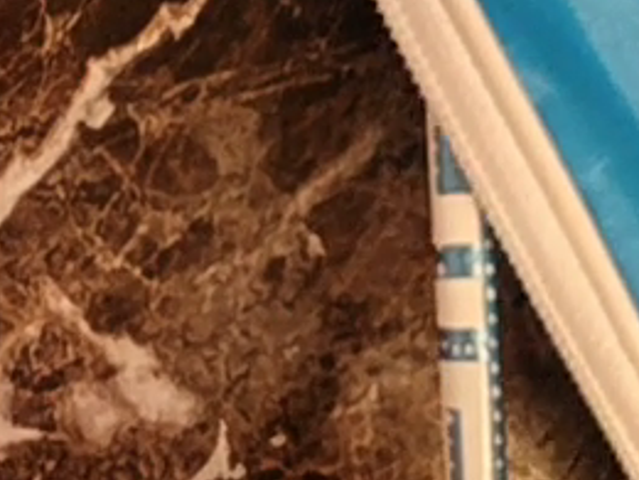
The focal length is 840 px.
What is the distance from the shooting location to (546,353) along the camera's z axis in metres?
0.122

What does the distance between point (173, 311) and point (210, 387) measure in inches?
0.47

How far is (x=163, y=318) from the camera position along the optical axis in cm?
11.8

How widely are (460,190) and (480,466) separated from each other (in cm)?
3.0

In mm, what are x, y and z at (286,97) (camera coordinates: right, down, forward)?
(-5, -20, 119)

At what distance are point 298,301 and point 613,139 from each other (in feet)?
0.160

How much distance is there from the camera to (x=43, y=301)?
0.384 ft

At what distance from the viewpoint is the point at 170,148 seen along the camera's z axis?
0.387 ft

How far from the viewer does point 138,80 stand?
0.385ft

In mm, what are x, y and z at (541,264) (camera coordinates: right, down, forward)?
(24, 3, 91)

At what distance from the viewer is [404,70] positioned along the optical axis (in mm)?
120

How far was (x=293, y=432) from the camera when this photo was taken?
0.393 feet

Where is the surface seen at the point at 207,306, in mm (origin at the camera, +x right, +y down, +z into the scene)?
(-16, 9, 119)

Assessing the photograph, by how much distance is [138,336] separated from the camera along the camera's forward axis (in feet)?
0.388

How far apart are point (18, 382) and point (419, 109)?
0.071m

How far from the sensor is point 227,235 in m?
0.119

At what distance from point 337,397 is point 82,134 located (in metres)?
0.052
